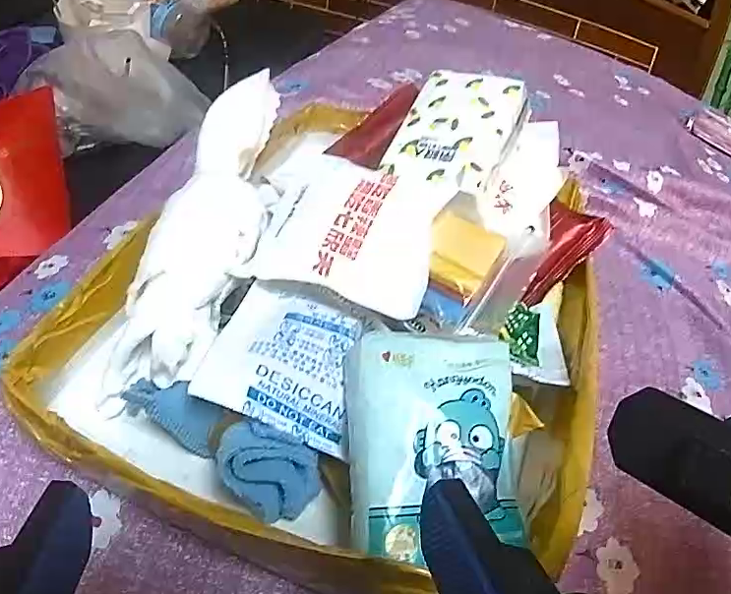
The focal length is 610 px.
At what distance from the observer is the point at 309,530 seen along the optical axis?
19.5 centimetres

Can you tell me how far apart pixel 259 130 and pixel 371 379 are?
155mm

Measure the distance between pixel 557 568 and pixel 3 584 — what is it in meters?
0.144

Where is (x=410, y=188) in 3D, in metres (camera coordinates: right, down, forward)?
(0.019, -0.043, 0.241)

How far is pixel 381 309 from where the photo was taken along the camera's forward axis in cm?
20.7

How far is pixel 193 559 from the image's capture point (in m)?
0.181

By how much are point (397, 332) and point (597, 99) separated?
0.588m

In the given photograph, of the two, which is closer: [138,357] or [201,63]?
[138,357]

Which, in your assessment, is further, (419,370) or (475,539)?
(419,370)

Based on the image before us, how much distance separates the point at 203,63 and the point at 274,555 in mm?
1182

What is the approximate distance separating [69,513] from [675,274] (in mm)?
408

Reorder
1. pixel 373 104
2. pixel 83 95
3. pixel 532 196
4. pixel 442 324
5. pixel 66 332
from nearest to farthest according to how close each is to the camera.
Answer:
pixel 66 332 → pixel 442 324 → pixel 532 196 → pixel 373 104 → pixel 83 95

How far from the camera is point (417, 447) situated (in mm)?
176

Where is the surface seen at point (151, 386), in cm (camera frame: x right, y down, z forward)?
(-7.5, 3.1, 20.2)

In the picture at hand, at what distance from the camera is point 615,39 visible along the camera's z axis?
4.026 feet

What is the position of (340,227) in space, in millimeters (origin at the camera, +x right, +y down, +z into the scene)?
(-9, -26, 227)

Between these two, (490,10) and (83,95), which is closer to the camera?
(83,95)

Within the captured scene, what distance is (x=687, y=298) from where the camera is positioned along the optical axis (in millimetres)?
382

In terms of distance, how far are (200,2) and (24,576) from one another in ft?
4.098

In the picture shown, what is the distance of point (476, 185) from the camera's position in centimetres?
26.2

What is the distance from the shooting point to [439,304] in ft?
0.773

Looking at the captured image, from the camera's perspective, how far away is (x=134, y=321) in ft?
0.699

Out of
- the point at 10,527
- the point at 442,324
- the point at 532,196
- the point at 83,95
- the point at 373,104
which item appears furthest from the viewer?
the point at 83,95
